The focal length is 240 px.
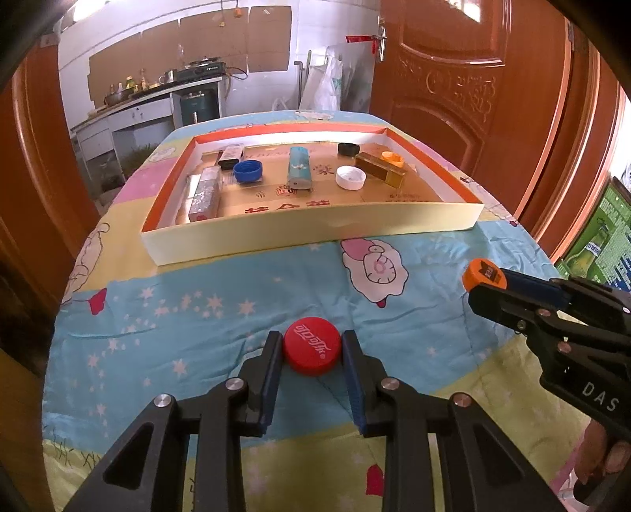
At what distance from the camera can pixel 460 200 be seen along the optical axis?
21.9cm

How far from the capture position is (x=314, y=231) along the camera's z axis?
0.566ft

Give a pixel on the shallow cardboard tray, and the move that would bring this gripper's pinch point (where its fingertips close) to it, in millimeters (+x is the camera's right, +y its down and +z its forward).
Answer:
[316,230], offset (2, -66, 41)

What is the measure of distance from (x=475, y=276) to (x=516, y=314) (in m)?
0.04

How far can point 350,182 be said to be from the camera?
224 mm

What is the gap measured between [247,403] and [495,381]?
147 millimetres

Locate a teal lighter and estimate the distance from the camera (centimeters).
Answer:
(300, 168), 22.8 centimeters

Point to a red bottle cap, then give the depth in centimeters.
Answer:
(312, 345), 11.4 centimeters

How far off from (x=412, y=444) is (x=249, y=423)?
50mm

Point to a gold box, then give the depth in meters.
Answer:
[381, 169], 0.243 meters

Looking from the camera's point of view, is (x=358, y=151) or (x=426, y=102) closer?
(x=358, y=151)

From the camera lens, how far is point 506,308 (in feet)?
0.30

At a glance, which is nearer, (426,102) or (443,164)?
(443,164)

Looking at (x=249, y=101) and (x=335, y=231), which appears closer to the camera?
(x=335, y=231)

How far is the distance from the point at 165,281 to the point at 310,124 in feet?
0.96

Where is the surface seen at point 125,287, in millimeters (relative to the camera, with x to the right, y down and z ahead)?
(-142, 9, 142)

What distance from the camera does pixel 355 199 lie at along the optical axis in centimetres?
22.3

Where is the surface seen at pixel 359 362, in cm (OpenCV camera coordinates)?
(1.9, 3.6, 9.4)

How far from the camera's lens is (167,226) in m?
0.18

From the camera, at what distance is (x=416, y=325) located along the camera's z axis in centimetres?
13.9

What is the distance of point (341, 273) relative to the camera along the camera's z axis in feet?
0.53
